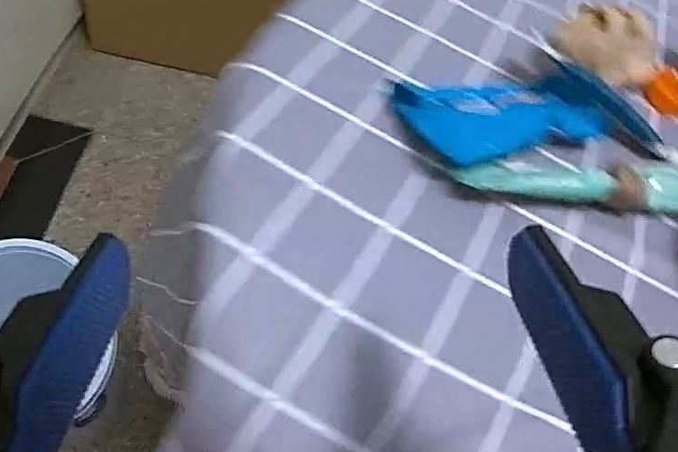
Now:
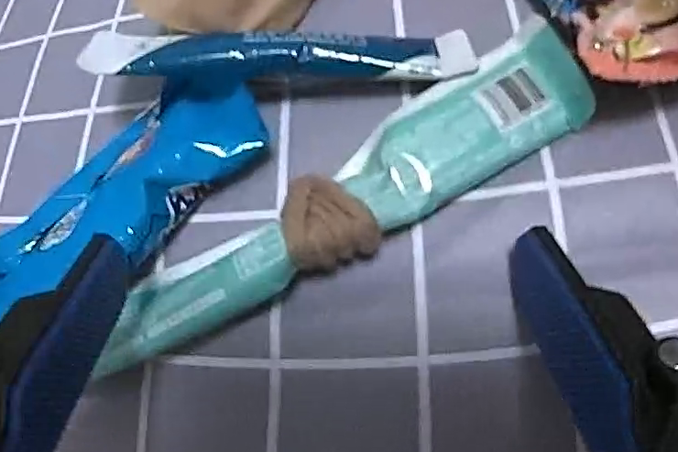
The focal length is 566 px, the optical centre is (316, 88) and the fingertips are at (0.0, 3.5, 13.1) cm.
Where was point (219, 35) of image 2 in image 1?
[596, 78]
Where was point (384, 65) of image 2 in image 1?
[649, 141]
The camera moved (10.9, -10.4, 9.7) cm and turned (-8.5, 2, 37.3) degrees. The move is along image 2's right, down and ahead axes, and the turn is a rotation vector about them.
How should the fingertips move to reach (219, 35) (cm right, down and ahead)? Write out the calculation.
Same point in image 1: (596, 78)
Lens distortion: too large to triangulate
Depth ≈ 14.8 cm
Right of the camera = (x - centre x) · depth / focal length = (219 - 316) · 14.8 / 566 = -2.5 cm
Down from the camera = (y - centre y) · depth / focal length = (35 - 88) · 14.8 / 566 = -1.4 cm
From the fingertips = (right, down, depth) - fingertips = (-2.5, -1.4, 14.8) - (0.0, 3.5, 13.1) = (-2.5, -4.9, 1.7) cm
Would closing now pinch that exact spot? no
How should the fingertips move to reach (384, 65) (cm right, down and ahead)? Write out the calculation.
Same point in image 1: (649, 141)
Lens distortion: too large to triangulate
Depth ≈ 14.7 cm
Right of the camera = (x - centre x) · depth / focal length = (384 - 316) · 14.7 / 566 = 1.8 cm
Down from the camera = (y - centre y) · depth / focal length = (65 - 88) · 14.7 / 566 = -0.6 cm
From the fingertips = (right, down, depth) - fingertips = (1.8, -0.6, 14.7) - (0.0, 3.5, 13.1) = (1.8, -4.1, 1.6) cm
Would closing now pinch that exact spot? no
